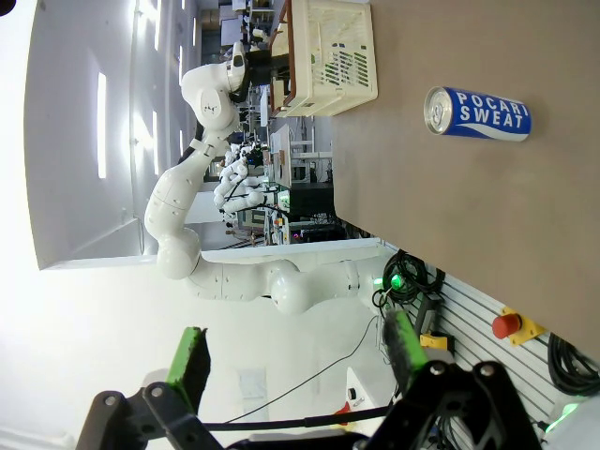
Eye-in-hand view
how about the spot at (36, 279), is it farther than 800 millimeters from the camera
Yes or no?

yes

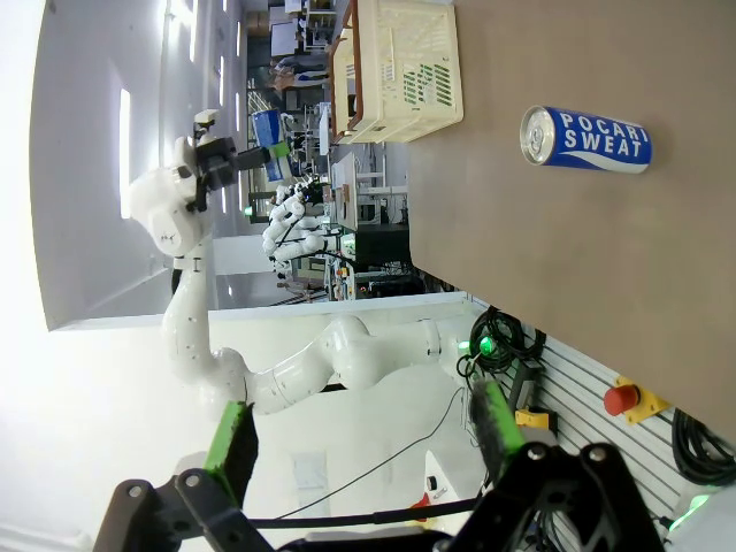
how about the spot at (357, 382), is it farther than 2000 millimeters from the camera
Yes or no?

no

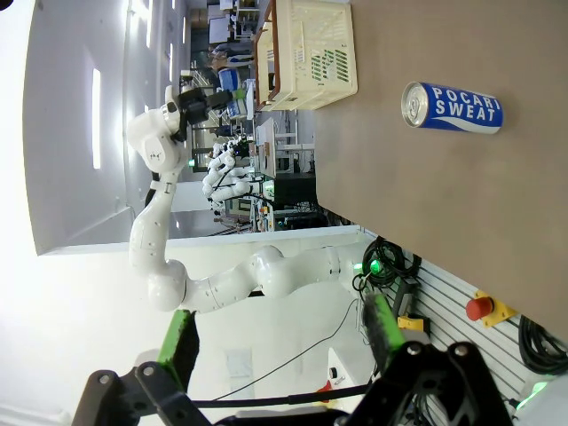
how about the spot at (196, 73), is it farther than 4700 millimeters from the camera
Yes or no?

yes

